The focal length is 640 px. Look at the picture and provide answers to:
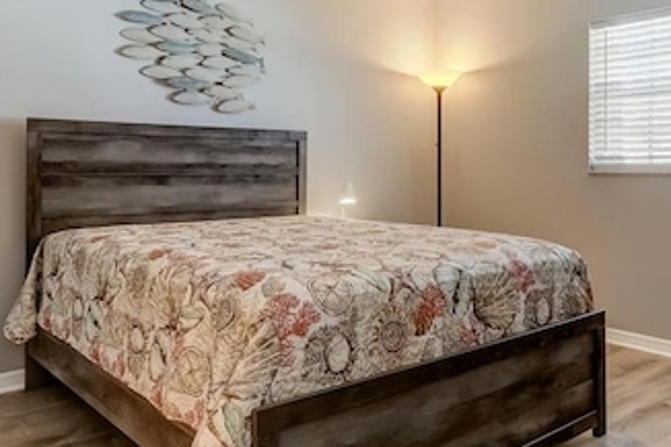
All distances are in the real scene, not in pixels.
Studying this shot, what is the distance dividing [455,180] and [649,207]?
1536 mm

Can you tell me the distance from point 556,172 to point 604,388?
188 cm

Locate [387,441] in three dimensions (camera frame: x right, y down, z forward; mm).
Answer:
(153, 605, 1867)

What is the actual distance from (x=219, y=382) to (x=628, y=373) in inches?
97.4

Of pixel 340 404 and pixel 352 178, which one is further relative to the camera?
pixel 352 178

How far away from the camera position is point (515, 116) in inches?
170

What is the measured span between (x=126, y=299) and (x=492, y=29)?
327 cm

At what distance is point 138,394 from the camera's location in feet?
7.05

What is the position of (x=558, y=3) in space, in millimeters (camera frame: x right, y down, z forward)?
(1473, -1451, 3975)

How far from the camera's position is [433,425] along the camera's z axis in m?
1.98

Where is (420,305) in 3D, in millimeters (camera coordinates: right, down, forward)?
(262, 241, 1948)

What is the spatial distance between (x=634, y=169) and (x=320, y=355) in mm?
2748

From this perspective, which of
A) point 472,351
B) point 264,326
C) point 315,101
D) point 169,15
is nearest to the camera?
point 264,326

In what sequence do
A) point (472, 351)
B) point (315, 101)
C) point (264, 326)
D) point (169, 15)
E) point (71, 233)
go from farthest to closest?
point (315, 101), point (169, 15), point (71, 233), point (472, 351), point (264, 326)

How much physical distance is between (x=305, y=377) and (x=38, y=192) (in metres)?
2.04

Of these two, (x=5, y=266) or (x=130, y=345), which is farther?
(x=5, y=266)

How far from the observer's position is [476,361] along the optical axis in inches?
81.0

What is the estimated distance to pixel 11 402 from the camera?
3.10m

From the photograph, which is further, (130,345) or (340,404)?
(130,345)

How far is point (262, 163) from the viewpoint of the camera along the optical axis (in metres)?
3.86

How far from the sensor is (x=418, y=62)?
4832 mm

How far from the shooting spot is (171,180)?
11.4ft

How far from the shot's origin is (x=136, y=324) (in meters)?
2.19
